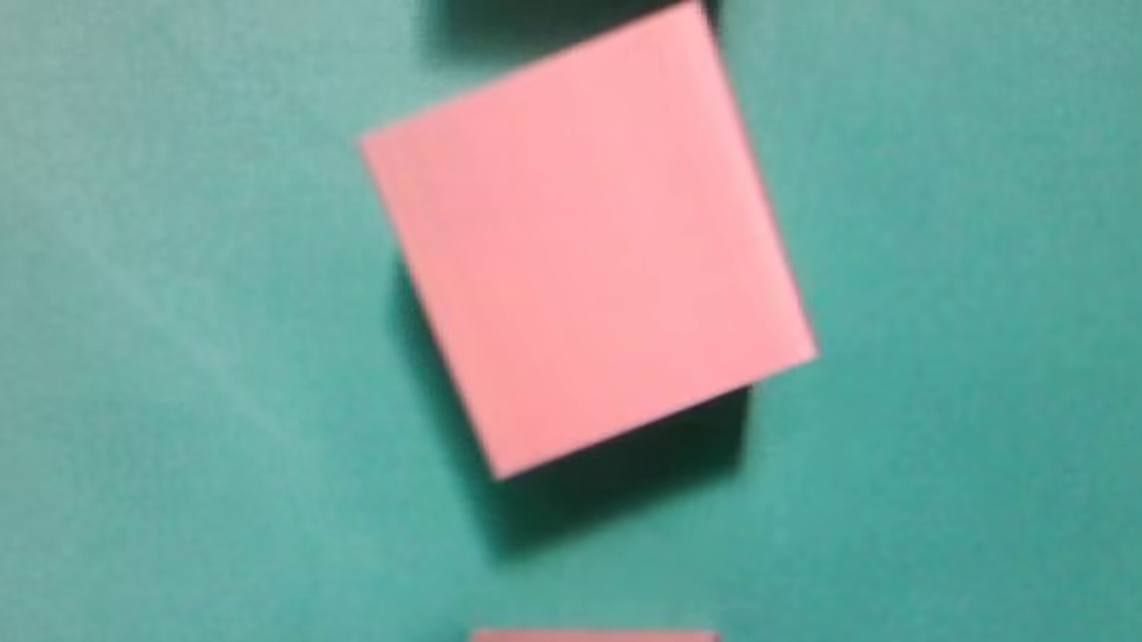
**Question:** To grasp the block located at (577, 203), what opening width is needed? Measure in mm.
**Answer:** 29 mm.

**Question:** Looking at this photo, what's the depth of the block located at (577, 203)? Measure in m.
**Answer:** 0.085 m.

